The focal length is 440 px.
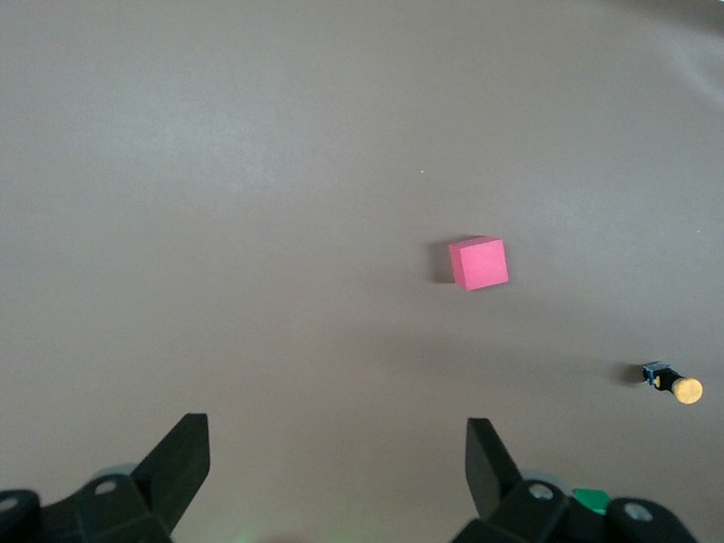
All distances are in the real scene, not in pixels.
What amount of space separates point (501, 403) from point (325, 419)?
0.28 metres

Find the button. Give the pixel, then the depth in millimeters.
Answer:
[674,387], 620 millimeters

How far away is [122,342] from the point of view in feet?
2.10

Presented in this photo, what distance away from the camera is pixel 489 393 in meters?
0.68

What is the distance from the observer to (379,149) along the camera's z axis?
61.5 centimetres

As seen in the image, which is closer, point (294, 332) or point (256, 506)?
point (294, 332)

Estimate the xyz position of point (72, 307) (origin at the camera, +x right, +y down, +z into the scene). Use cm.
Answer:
(-42.3, 4.4, 62.9)

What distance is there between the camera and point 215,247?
62.6 cm

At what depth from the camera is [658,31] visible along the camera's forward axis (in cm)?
60.6

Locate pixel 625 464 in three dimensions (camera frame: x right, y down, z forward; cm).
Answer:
(42.8, 31.0, 71.7)

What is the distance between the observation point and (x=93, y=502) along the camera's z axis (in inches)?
3.88

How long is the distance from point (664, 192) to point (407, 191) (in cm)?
38.5

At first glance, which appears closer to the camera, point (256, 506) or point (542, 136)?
point (542, 136)

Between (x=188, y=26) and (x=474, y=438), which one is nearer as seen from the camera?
(x=474, y=438)

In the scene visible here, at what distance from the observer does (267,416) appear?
671mm

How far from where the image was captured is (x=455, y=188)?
63.0cm

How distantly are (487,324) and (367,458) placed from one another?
283 millimetres

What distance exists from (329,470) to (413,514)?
15.9 centimetres
